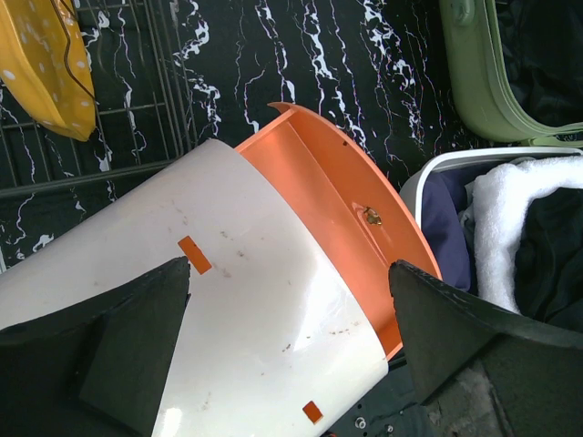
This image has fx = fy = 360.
lateral offset of the orange lid located at [321, 193] from the gripper fingers? 0.9 inches right
How far ahead of the fingertips, in the direction they point, is the orange lid located at [321, 193]? 4.5 inches
